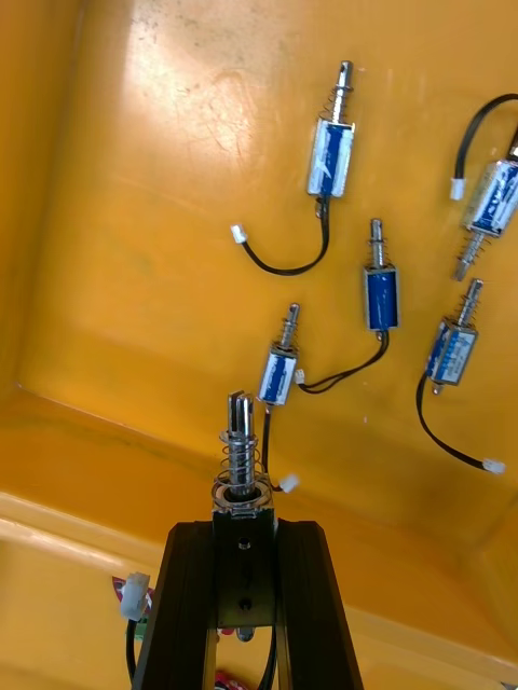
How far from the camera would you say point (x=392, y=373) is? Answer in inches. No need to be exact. 9 inches
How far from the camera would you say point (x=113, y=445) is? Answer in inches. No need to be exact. 9 inches
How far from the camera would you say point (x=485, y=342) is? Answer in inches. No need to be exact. 8 inches
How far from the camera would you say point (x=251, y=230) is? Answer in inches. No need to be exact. 8 inches
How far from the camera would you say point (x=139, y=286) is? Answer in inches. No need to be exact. 9 inches
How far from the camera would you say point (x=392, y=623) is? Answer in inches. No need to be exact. 8 inches
